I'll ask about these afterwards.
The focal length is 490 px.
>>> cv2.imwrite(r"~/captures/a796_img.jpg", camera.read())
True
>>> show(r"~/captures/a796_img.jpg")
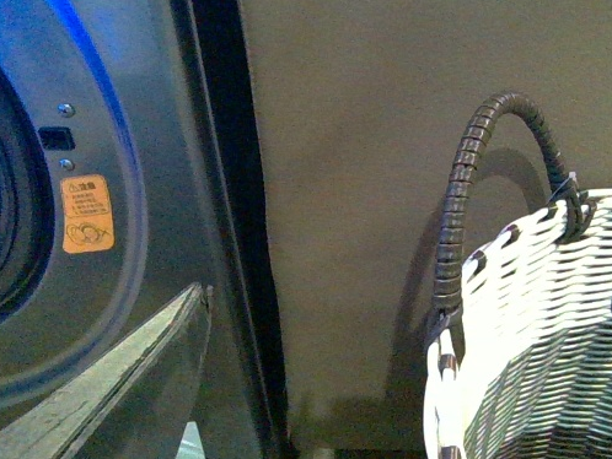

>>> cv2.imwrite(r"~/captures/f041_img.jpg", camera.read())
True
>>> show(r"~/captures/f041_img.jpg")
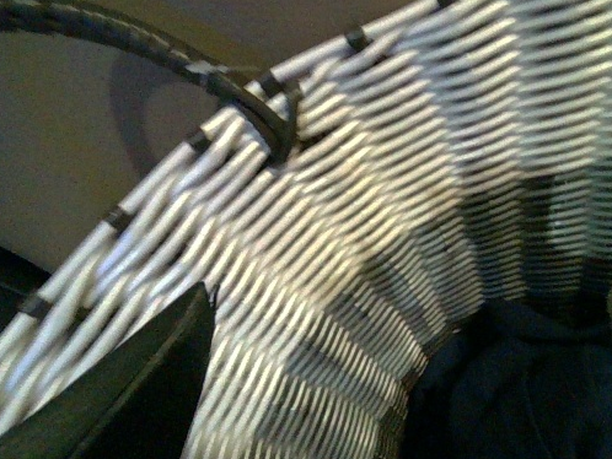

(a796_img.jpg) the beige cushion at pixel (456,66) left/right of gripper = right
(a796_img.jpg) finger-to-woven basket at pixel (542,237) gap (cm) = 21.1
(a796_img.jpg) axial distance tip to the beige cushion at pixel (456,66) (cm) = 20.7
